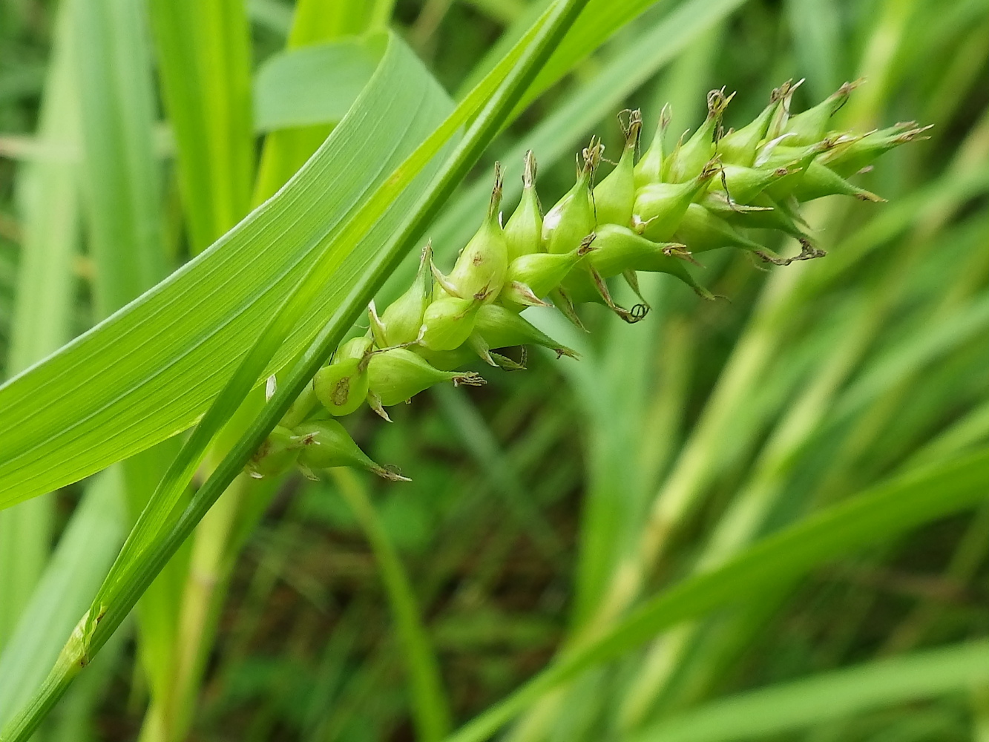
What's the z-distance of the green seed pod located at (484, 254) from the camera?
approx. 0.065 m
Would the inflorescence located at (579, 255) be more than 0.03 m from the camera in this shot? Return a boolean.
true
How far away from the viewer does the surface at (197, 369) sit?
approx. 0.067 m
